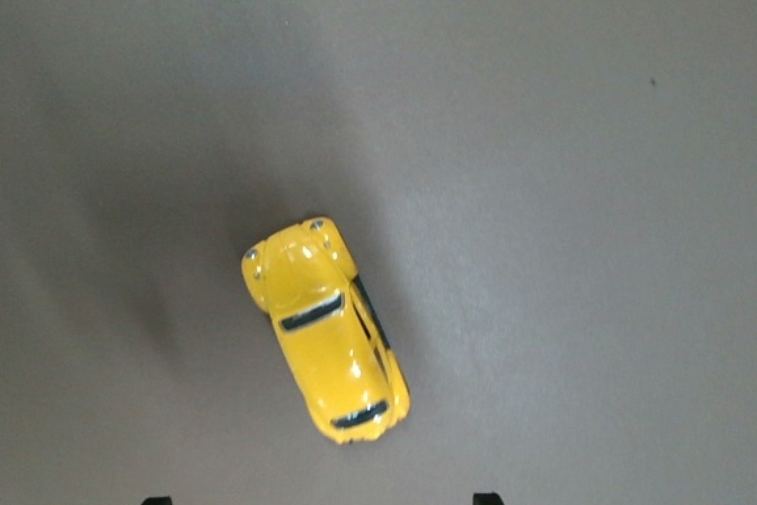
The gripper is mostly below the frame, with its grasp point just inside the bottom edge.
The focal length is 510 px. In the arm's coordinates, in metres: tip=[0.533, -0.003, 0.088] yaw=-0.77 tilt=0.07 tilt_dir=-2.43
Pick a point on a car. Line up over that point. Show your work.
Car: at (324, 329)
Going straight down, the gripper lands at: (332, 434)
Error right in the picture ≈ -0.001 m
Error up in the picture ≈ 0.049 m
Picture right, in the arm's axes = (cos(yaw), sin(yaw)) = (cos(-0.77), sin(-0.77)) = (0.718, -0.696)
Picture up, in the arm's axes = (-sin(yaw), cos(yaw)) = (0.696, 0.718)
Move = error right · picture right + error up · picture up = -0.001 · (0.718, -0.696) + 0.049 · (0.696, 0.718) = (0.033, 0.036) m
Target = tip + move = (0.533, -0.003) + (0.033, 0.036) = (0.566, 0.033) m
Length of the move = √(0.033² + 0.036²) = 0.049 m
Lined up already (within 0.02 m)? 0.049 ≥ 0.02, so no
